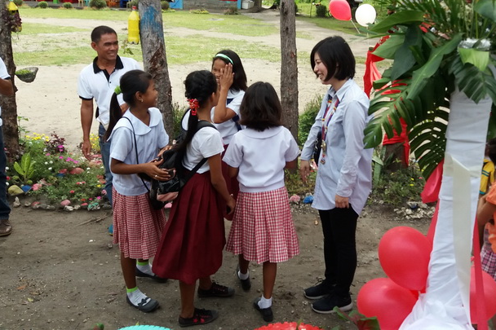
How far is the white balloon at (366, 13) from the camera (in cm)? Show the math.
Opposite edges: (365, 3), (365, 26)
Real span ≈ 16.9 cm
Span in pixels = 26 - 3 = 23 px
Focal length ≈ 520 px
Depth = focal length × real span / span in pixels = 520 × 16.9 / 23 = 382.1 cm
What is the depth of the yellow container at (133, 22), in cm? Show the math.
Opposite edges: (134, 6), (133, 44)
Real span ≈ 37.2 cm
Span in pixels = √((134 - 133)² + (44 - 6)²) = 38 px
Depth = focal length × real span / span in pixels = 520 × 37.2 / 38 = 509.1 cm
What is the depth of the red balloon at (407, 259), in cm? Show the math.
Opposite edges: (406, 226), (406, 289)
Real span ≈ 23.1 cm
Span in pixels = 289 - 226 = 63 px
Depth = focal length × real span / span in pixels = 520 × 23.1 / 63 = 190.7 cm
